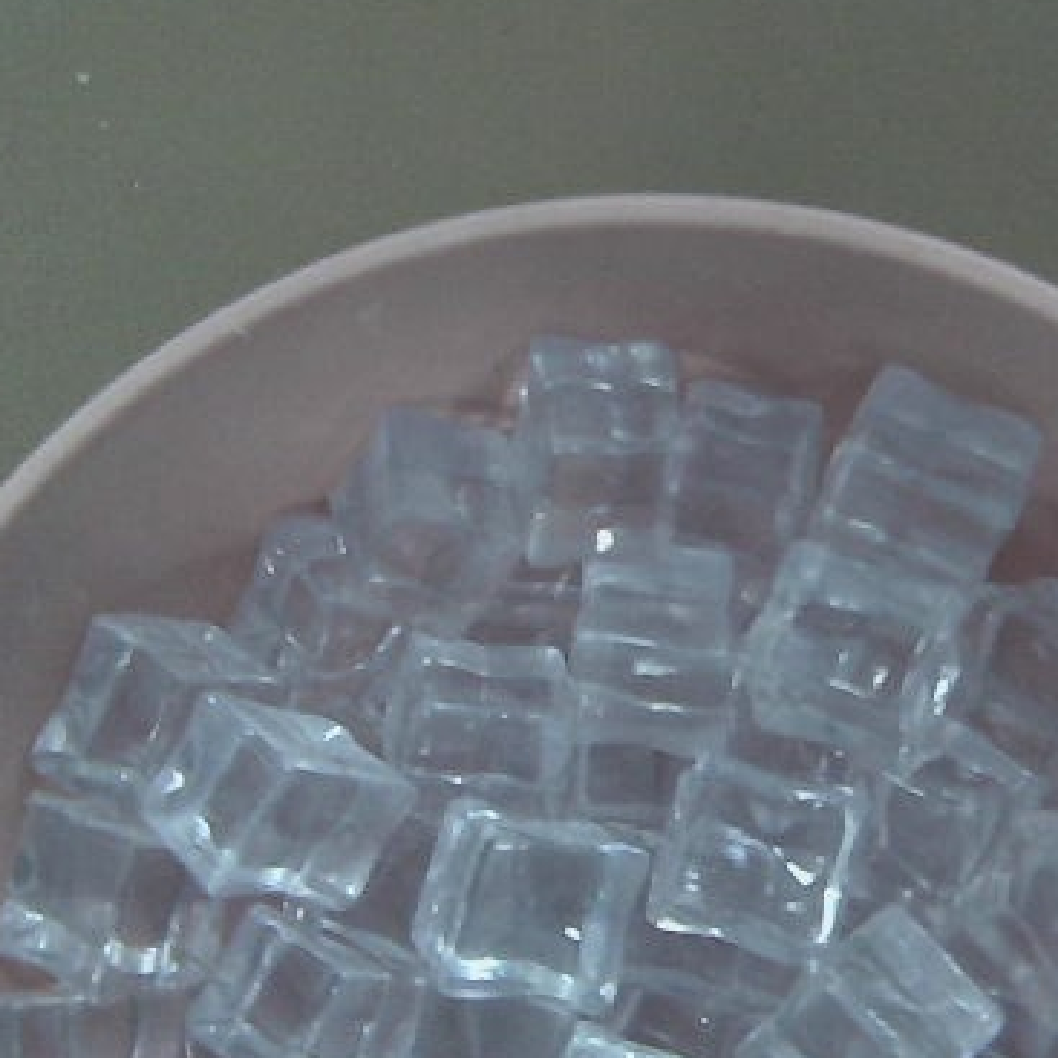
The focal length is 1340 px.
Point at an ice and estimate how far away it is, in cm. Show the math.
Location: (269, 802)
Edge pixels: (171, 751), (373, 864)
Span in the image = √((373 − 171)² + (864 − 751)²) = 231 px
Actual span ≈ 3.0 cm
Depth = focal length × actual span ÷ span in the image = 1340 × 3.0 ÷ 231 = 17.4 cm
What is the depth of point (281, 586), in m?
0.193
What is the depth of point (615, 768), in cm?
18.1
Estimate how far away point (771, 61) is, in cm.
25.2
